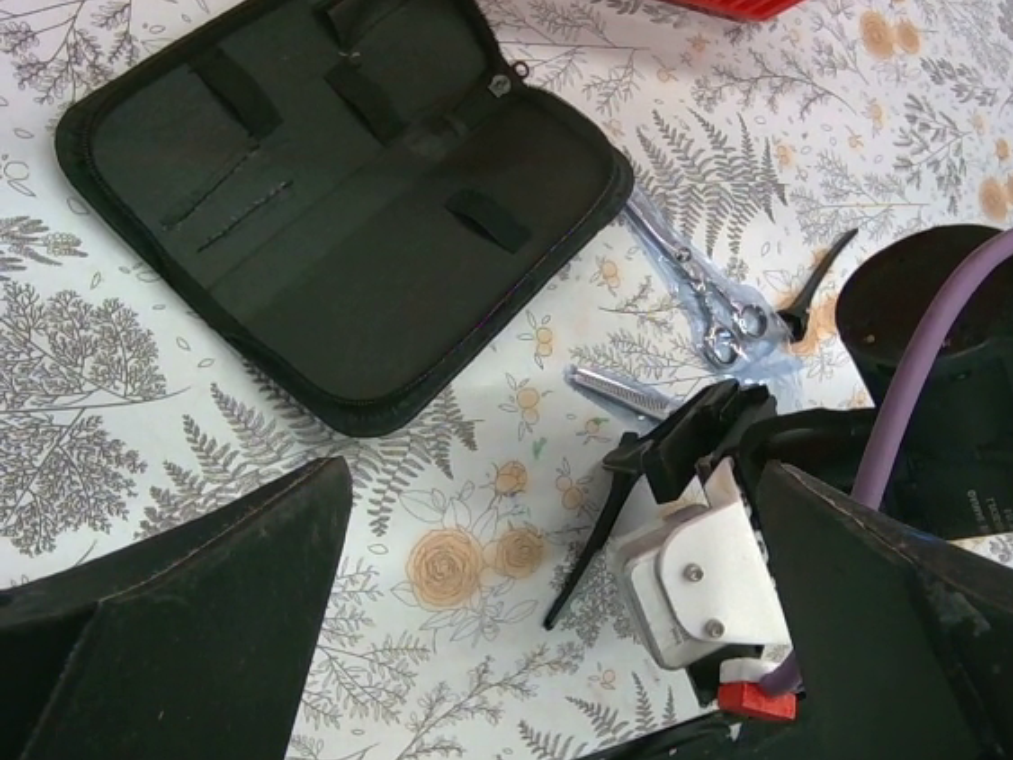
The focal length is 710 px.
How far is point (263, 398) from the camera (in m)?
0.321
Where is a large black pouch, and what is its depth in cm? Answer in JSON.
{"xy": [333, 164], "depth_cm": 33.9}
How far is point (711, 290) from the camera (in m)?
0.448
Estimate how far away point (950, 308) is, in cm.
18.9
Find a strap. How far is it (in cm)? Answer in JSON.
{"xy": [234, 87], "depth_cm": 31.3}
